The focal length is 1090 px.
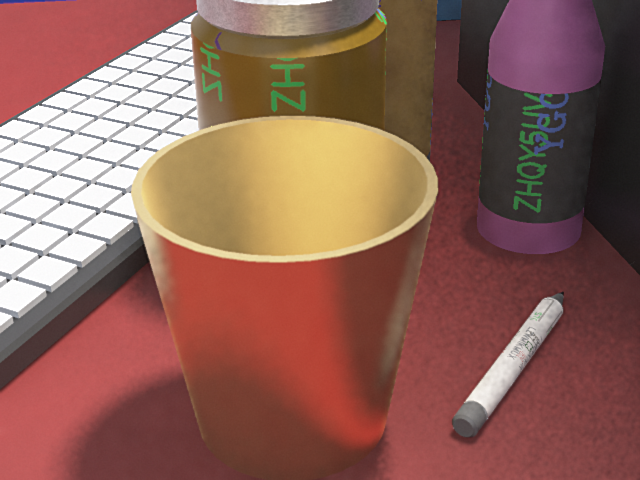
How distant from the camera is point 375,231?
14.32 inches

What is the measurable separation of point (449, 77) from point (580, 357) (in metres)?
0.262

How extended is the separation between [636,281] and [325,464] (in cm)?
16.8

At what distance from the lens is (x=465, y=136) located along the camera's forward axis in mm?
557

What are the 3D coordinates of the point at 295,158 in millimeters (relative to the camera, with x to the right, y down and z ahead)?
(-8, -27, 368)

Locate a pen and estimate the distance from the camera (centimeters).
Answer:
(507, 367), 38.0 centimeters

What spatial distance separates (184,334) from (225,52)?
111 mm

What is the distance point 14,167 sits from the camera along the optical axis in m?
0.497

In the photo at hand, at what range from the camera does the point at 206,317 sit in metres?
0.309

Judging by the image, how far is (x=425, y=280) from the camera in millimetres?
444

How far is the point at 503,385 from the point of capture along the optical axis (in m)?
0.375

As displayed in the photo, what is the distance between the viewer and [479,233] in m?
0.475

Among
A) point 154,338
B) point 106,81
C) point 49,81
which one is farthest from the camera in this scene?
point 49,81

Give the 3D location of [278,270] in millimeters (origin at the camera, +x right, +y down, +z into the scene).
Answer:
(-11, 8, 289)

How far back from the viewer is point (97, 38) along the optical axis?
26.89 inches

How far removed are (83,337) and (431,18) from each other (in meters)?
0.199

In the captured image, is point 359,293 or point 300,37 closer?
point 359,293

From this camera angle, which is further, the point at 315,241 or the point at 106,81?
the point at 106,81
